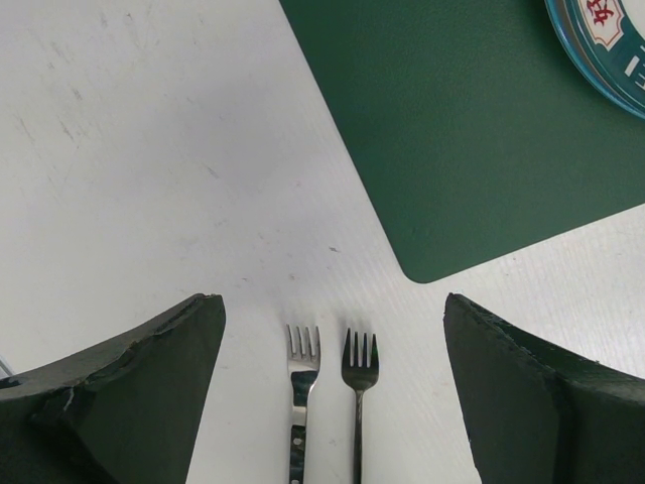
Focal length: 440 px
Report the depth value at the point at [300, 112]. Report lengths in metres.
0.260
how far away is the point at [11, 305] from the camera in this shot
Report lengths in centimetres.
34.2
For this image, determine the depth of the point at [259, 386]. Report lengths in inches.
13.3
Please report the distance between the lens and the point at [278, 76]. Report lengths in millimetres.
254
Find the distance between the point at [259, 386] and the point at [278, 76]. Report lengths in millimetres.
225
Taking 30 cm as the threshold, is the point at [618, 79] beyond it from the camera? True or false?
False
